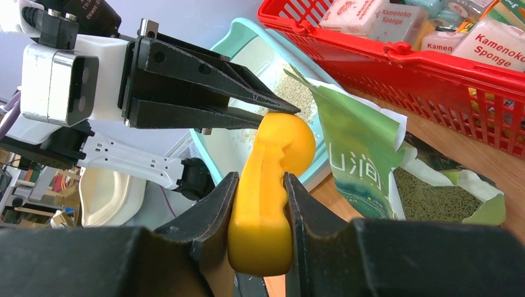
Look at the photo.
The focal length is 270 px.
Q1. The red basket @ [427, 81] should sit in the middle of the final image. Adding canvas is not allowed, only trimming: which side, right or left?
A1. left

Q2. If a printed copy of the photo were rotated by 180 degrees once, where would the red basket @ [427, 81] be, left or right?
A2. left

